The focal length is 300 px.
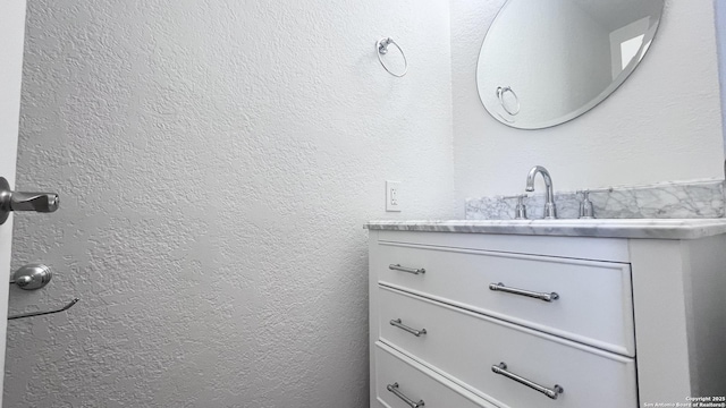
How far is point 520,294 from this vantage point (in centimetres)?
65

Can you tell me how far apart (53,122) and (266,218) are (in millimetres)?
593

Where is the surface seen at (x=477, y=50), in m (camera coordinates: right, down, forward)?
(0.55, -0.74, 1.47)

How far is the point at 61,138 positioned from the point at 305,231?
0.72 m

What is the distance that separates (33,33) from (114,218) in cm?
50

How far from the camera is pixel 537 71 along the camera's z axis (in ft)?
4.14

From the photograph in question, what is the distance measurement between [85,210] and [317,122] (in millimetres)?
748

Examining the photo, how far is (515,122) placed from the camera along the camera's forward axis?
1307mm

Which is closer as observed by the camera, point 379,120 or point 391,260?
point 391,260

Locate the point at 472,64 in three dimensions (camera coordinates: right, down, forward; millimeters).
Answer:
(536, -686, 1488)

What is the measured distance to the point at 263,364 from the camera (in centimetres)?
102

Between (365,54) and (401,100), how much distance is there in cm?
25

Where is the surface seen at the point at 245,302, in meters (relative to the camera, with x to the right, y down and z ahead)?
(-0.39, 0.32, 1.01)

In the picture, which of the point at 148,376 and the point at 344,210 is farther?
the point at 344,210

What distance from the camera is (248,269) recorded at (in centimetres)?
102

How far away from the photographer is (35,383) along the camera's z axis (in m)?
0.74

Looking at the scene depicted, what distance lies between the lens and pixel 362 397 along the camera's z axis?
1.20m

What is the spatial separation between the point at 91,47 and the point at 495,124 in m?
1.46

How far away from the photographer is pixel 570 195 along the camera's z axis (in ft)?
3.55

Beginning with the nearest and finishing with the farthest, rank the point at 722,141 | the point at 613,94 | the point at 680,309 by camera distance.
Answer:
the point at 680,309
the point at 722,141
the point at 613,94

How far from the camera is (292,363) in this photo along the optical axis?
3.51 feet

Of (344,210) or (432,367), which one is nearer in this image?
(432,367)

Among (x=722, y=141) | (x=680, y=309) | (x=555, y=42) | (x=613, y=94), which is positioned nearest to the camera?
(x=680, y=309)
